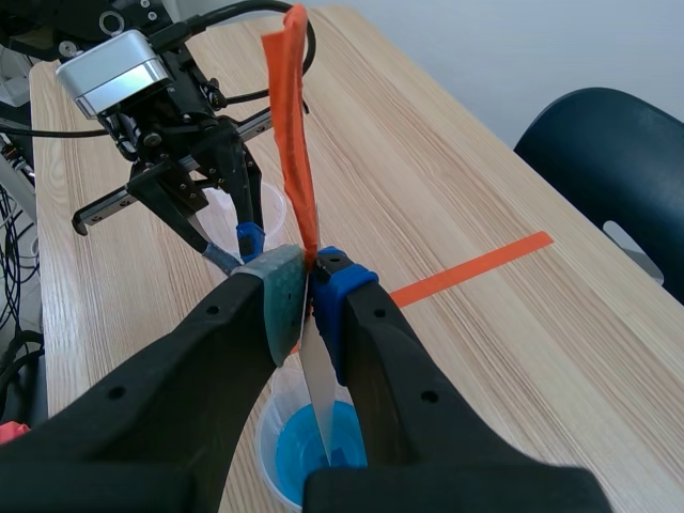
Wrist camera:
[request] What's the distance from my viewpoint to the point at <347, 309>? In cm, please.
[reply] 9.7 cm
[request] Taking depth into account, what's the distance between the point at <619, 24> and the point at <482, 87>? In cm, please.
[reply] 23.4 cm
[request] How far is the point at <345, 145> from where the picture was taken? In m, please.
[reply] 0.574 m
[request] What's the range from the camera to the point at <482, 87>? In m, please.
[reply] 0.792 m
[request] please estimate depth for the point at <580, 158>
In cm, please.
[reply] 55.2 cm
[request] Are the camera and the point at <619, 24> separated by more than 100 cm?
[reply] no
